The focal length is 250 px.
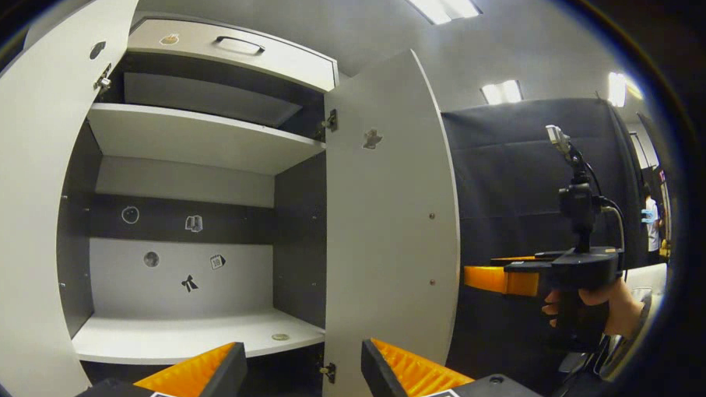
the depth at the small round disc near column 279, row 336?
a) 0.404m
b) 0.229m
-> a)
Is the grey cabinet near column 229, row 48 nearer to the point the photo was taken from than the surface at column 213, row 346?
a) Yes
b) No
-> b)
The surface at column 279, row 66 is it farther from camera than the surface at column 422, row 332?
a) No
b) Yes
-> b)
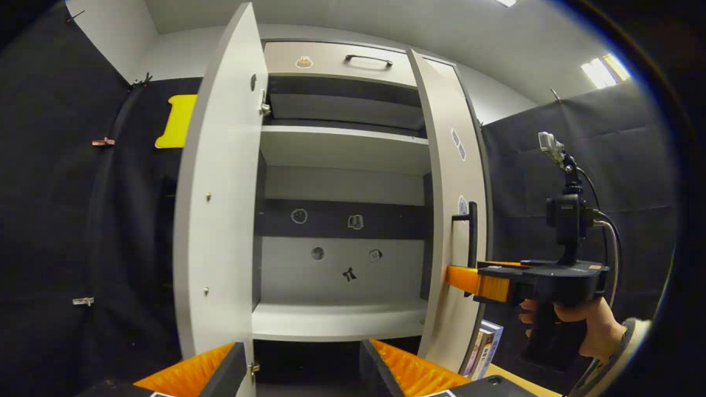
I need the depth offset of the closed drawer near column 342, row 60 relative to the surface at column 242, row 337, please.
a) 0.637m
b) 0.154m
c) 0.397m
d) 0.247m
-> d)
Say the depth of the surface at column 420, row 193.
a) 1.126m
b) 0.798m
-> b)
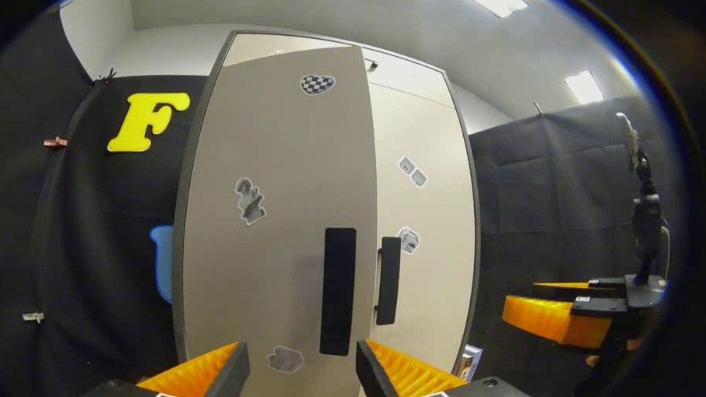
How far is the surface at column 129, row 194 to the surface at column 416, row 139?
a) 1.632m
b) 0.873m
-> b)
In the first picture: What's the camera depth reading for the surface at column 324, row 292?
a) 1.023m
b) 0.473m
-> b)
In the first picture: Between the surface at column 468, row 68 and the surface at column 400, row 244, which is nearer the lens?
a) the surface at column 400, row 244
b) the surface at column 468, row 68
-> a)
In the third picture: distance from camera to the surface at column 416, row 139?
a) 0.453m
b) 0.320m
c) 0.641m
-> a)
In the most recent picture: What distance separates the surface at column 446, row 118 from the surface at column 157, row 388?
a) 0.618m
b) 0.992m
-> a)
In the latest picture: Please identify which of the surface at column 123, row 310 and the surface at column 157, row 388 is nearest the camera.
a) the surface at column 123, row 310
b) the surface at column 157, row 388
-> b)
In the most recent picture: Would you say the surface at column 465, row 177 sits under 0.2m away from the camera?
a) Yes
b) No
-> b)
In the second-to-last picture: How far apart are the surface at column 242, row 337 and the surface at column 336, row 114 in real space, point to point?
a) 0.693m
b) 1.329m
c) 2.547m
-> a)
